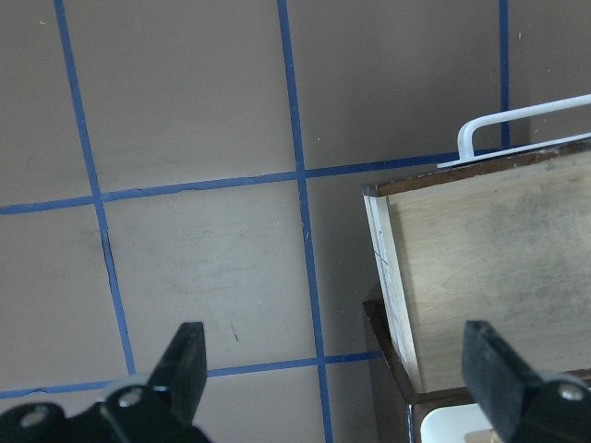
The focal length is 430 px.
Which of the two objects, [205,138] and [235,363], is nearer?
[205,138]

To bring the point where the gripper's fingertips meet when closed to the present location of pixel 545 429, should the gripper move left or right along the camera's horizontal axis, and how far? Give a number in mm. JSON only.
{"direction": "right", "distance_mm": 33}

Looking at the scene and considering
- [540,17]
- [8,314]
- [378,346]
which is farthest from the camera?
[8,314]

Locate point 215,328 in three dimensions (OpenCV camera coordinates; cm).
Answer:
(-10.8, 13.3, 53.3)

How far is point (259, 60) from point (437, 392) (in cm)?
37.4

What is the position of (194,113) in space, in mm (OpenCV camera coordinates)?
(-122, -121, 486)

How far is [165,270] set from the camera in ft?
1.702

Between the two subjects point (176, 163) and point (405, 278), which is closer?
point (405, 278)

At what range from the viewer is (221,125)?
19.26 inches

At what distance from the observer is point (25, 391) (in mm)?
544

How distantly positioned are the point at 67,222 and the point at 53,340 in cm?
15.1

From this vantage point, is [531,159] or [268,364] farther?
[268,364]

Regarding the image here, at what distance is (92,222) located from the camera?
0.507m

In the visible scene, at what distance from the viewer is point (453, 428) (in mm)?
306

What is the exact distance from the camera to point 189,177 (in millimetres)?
499

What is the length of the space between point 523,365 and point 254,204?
0.415 m

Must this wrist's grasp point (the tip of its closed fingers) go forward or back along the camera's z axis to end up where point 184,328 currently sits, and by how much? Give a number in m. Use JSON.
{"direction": "back", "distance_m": 0.020}

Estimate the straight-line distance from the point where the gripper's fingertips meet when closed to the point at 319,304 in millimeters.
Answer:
376

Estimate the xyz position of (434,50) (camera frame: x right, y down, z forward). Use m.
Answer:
(0.146, -0.189, 0.479)

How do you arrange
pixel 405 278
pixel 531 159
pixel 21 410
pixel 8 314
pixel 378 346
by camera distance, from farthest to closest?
pixel 8 314 > pixel 378 346 > pixel 405 278 > pixel 531 159 > pixel 21 410

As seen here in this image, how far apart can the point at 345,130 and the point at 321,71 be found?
0.070 meters

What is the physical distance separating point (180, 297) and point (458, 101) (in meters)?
0.400

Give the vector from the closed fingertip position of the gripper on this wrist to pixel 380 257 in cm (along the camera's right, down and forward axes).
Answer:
(5.9, -0.5, 23.2)

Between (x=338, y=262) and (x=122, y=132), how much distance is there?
0.956 feet

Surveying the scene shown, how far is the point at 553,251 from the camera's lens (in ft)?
1.300

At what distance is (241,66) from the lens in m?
0.478

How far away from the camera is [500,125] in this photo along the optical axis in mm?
495
